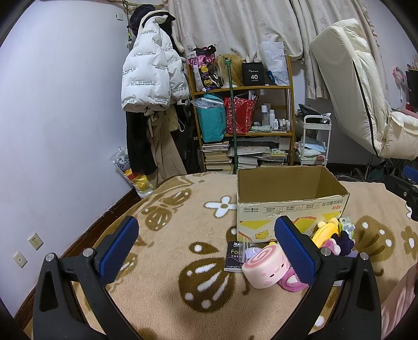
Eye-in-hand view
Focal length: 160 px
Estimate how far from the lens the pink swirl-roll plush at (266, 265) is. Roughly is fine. Approximately 21 centimetres.
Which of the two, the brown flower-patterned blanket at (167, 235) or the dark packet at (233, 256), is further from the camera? The brown flower-patterned blanket.
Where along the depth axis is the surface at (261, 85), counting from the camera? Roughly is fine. Approximately 92 centimetres.
